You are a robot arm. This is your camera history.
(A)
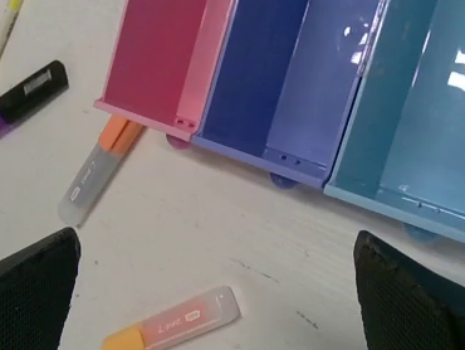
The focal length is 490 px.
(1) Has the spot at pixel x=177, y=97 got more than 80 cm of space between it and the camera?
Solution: Nope
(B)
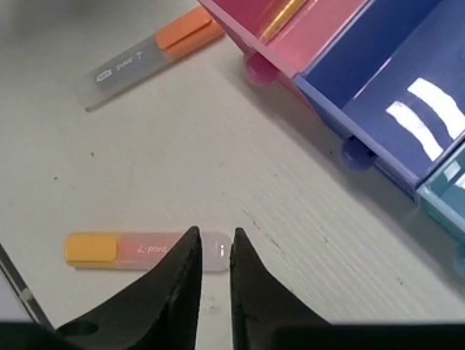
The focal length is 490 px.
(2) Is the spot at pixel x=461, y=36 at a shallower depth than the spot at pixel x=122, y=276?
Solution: Yep
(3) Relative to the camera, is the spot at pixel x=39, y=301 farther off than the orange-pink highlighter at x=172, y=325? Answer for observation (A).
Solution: Nope
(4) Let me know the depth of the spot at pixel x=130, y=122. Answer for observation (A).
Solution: Approximately 36 cm
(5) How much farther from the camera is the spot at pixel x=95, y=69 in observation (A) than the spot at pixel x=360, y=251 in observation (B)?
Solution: 12 cm
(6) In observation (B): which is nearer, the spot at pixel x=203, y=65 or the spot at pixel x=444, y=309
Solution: The spot at pixel x=444, y=309
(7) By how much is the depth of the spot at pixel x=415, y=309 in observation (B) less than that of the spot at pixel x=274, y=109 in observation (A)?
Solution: 4 cm
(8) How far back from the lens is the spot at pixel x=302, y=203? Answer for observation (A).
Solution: Approximately 30 cm
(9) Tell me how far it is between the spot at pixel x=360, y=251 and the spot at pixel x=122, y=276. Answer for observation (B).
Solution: Approximately 16 cm
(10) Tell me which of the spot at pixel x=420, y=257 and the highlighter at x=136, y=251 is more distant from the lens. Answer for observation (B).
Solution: The highlighter at x=136, y=251
